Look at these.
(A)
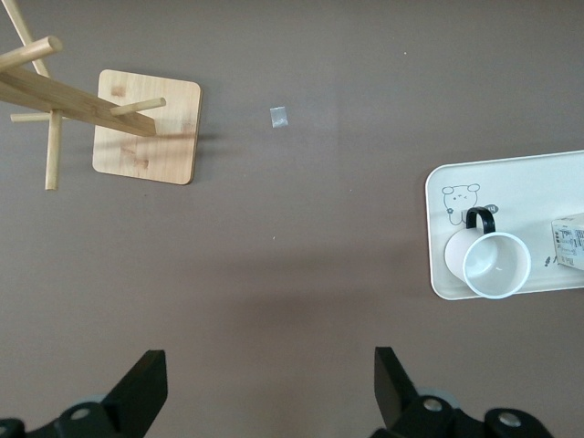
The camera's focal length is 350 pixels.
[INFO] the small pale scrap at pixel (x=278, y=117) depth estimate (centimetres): 55.2
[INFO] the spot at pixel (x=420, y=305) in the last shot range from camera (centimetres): 58.2
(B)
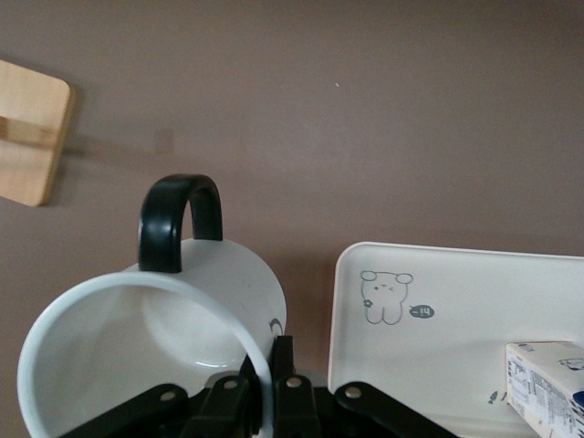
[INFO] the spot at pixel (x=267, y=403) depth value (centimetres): 12.8
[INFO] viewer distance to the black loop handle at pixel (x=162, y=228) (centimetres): 11.9
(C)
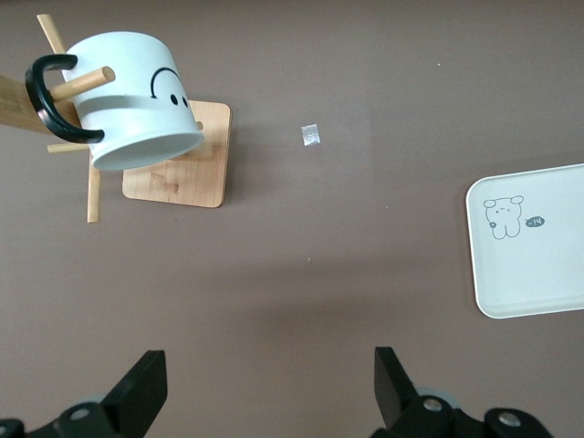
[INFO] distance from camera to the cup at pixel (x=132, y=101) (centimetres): 25.4
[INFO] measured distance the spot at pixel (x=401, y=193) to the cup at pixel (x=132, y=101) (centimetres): 40.1
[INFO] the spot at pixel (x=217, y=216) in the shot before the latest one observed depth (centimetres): 16.7
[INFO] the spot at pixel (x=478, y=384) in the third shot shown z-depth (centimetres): 55.6
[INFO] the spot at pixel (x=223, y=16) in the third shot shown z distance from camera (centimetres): 53.0
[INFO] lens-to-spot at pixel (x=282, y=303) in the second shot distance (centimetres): 17.0
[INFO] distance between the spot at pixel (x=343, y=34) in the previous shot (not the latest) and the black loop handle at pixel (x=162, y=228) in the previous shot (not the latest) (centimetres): 36.4
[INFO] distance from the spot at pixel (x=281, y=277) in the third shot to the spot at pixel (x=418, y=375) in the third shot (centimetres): 26.8
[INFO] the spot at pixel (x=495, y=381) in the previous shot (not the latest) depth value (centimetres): 40.6
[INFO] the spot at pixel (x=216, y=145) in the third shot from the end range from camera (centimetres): 56.0
